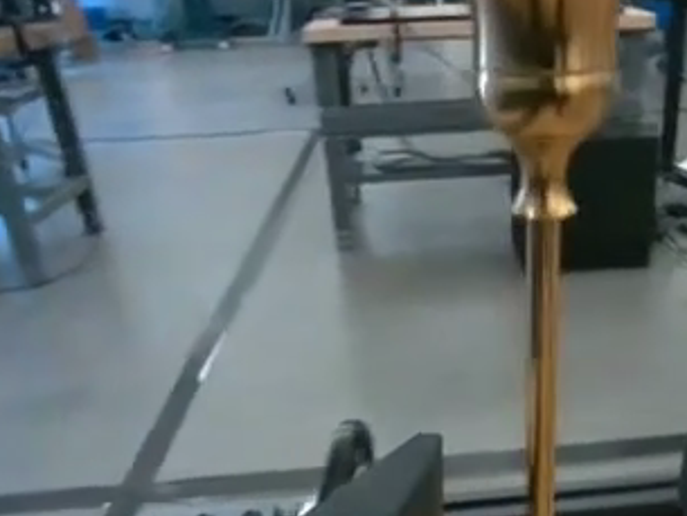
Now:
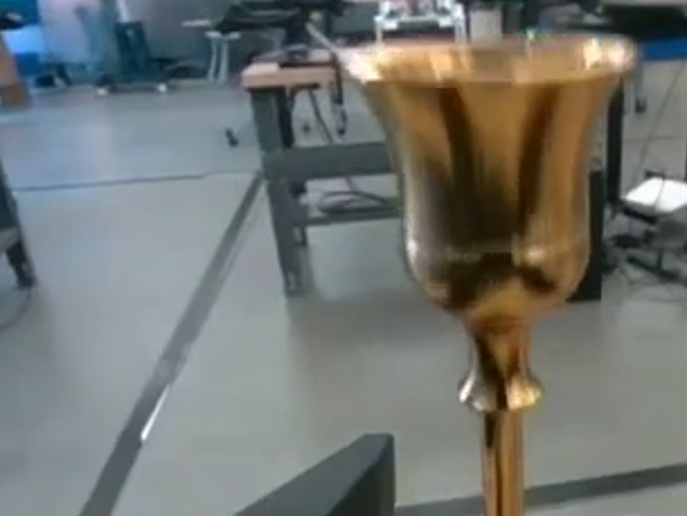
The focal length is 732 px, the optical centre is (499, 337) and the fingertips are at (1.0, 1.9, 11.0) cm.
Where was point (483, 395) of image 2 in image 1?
[531, 204]
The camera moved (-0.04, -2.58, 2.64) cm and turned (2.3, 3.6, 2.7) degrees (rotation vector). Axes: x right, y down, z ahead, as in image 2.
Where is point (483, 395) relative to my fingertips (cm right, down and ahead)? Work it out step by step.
Same point in image 1: (531, 204)
Lens distortion: small
Without the rotation = (531, 204) rotated by (-2.3, -3.6, -2.7) degrees = (479, 234)
Disparity in y = 234 − 395 = -161 px
Pixels from centre = 234 − 337 = -103 px
Depth = (focal length × move down − pixels from centre × move ahead) / disparity = (732 × (-2.58) − (-103) × 2.64) / (-161) = (-1888.56 − (-271.92)) / (-161) = -1616.64 / (-161) = 10.0 cm
Right of the camera = (x − centre x) × depth / focal length = (483 − 499) × 10.0 / 732 = -0.2 cm
Down from the camera = (y − centre y) × depth / focal length = (395 − 337) × 10.0 / 732 = 0.8 cm
Offset = (right, down, depth) − fingertips = (-0.2, 0.8, 10.0) − (1.0, 1.9, 11.0) = (-1.2, -1.1, -1.0) cm
Is that point where the fingertips would close? maybe
